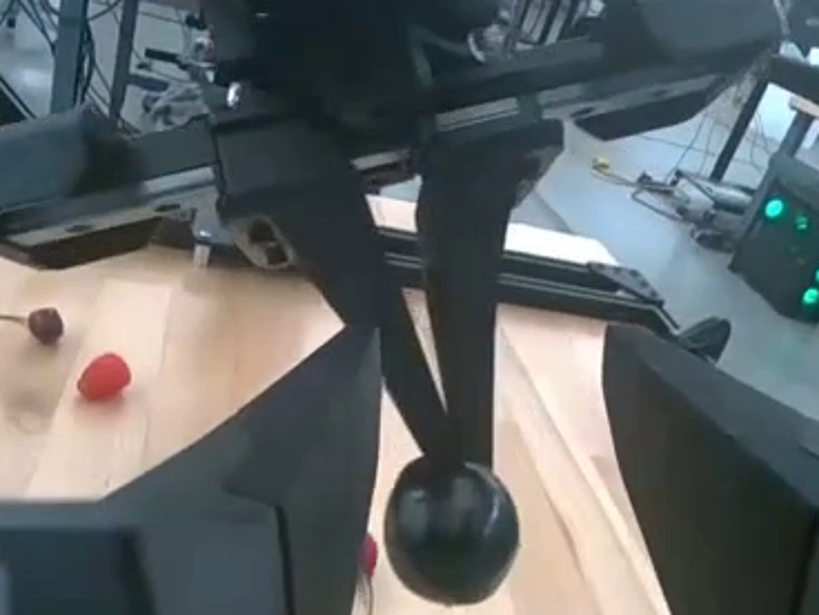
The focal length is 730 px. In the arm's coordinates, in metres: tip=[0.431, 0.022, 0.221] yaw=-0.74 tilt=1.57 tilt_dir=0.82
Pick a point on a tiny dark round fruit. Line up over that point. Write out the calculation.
Tiny dark round fruit: pixel (452, 526)
Spot straight below the gripper: (405, 570)
Error right in the picture ≈ 0.006 m
Error up in the picture ≈ 0.005 m
Picture right, in the arm's axes = (cos(yaw), sin(yaw)) = (cos(-0.74), sin(-0.74)) = (0.738, -0.674)
Picture up, in the arm's axes = (-sin(yaw), cos(yaw)) = (0.674, 0.738)
Move = error right * picture right + error up * picture up = 0.006 * (0.738, -0.674) + 0.005 * (0.674, 0.738) = (0.008, 0.000) m
New position = tip + move = (0.431, 0.022) + (0.008, 0.000) = (0.439, 0.022) m
Length of the move = sqrt(0.008^2 + 0.000^2) = 0.008 m
Lined up already (within 0.02 m)? 0.008 < 0.02, so yes
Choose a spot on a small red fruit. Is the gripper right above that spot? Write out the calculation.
Small red fruit: pixel (103, 382)
Spot straight below the gripper: (405, 570)
Error right in the picture ≈ -0.130 m
Error up in the picture ≈ 0.252 m
Picture right, in the arm's axes = (cos(yaw), sin(yaw)) = (cos(-0.74), sin(-0.74)) = (0.738, -0.674)
Picture up, in the arm's axes = (-sin(yaw), cos(yaw)) = (0.674, 0.738)
Move = error right * picture right + error up * picture up = -0.130 * (0.738, -0.674) + 0.252 * (0.674, 0.738) = (0.074, 0.274) m
New position = tip + move = (0.431, 0.022) + (0.074, 0.274) = (0.505, 0.296) m
Length of the move = sqrt(0.074^2 + 0.274^2) = 0.284 m
Lined up (within 0.02 m)? 0.284 >= 0.02, so no
